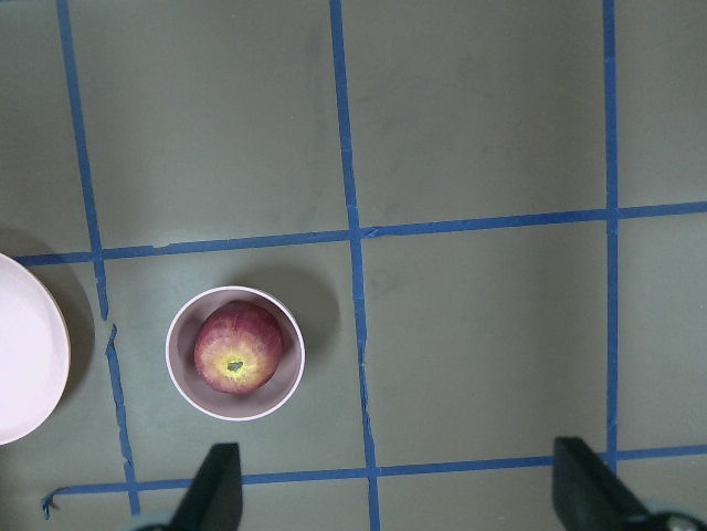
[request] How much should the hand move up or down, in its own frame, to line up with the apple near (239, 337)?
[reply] The gripper should go 3.0 centimetres down.
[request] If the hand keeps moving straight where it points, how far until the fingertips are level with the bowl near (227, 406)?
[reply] 29.1 centimetres ahead.
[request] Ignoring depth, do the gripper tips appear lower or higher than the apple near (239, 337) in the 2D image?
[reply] In the 2D image, the gripper tips appear lower than the apple near (239, 337).
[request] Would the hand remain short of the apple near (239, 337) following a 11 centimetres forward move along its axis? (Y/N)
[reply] Y.
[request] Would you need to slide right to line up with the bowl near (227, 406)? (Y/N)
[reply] N.
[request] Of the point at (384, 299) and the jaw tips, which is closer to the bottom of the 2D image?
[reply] The jaw tips are nearer the bottom of the 2D image than the point at (384, 299).
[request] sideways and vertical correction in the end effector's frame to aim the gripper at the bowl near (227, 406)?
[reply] Move the gripper 13.0 centimetres left and 9.8 centimetres down.
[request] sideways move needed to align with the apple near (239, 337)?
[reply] It's 11.2 centimetres left.
